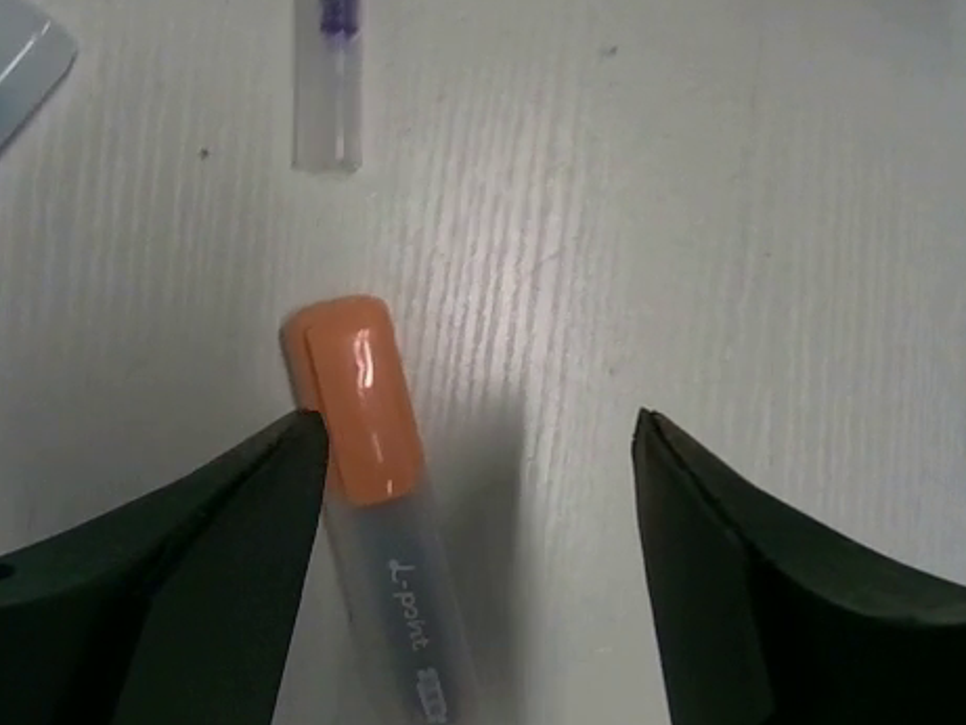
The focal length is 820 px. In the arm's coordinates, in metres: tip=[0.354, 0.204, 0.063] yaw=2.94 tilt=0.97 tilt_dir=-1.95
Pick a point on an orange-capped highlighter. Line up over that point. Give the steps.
Orange-capped highlighter: at (340, 348)
Going straight down, the gripper lands at: (435, 421)
Gap right in the picture ≈ -0.024 m
Gap up in the picture ≈ 0.017 m
Picture right, in the arm's axes = (cos(yaw), sin(yaw)) = (cos(2.94), sin(2.94)) = (-0.980, 0.200)
Picture up, in the arm's axes = (-sin(yaw), cos(yaw)) = (-0.200, -0.980)
Move = gap right × picture right + gap up × picture up = -0.024 × (-0.980, 0.200) + 0.017 × (-0.200, -0.980) = (0.020, -0.021) m
New position = tip + move = (0.354, 0.204) + (0.020, -0.021) = (0.374, 0.183) m
Length of the move = √(0.020² + (-0.021)²) = 0.029 m
Lined up before the move (within 0.02 m)? 0.029 ≥ 0.02, so no
